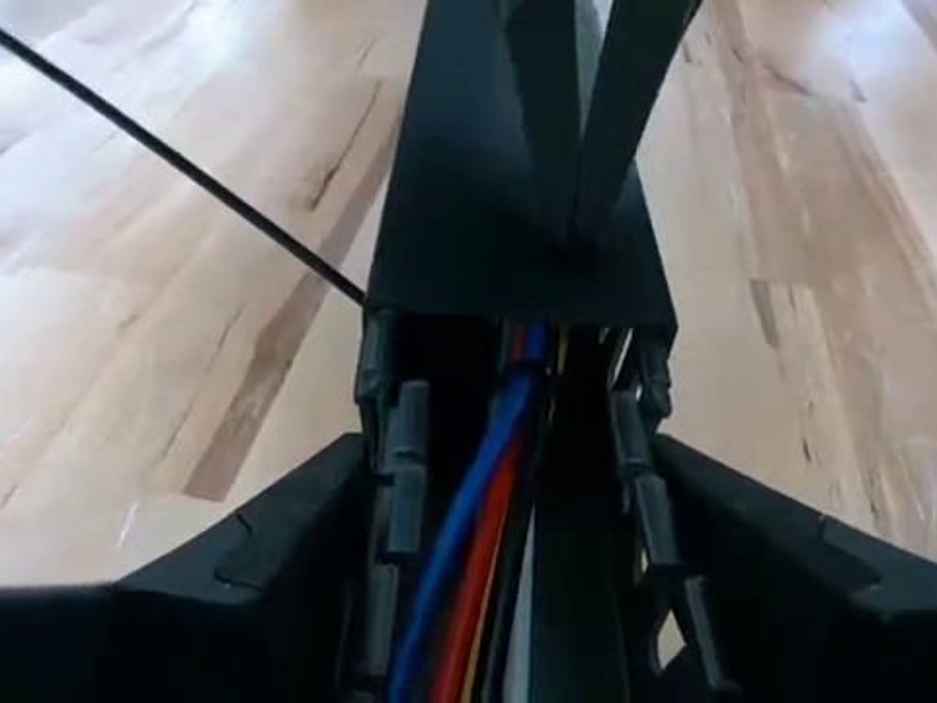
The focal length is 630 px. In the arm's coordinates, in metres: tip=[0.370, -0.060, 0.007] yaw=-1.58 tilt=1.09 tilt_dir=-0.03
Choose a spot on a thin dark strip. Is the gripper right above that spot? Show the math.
Thin dark strip: at (73, 86)
Where the gripper would land: (512, 468)
Offset right in the image: about -0.155 m
Offset up in the image: about 0.177 m
Image right, in the arm's axes = (cos(yaw), sin(yaw)) = (cos(-1.58), sin(-1.58)) = (-0.009, -1.000)
Image up, in the arm's axes = (-sin(yaw), cos(yaw)) = (1.000, -0.009)
Move = offset right * image right + offset up * image up = -0.155 * (-0.009, -1.000) + 0.177 * (1.000, -0.009) = (0.178, 0.153) m
Goal = tip + move = (0.370, -0.060) + (0.178, 0.153) = (0.548, 0.093) m
Length of the move = sqrt(0.178^2 + 0.153^2) = 0.235 m
Lined up (within 0.02 m)? 0.235 >= 0.02, so no
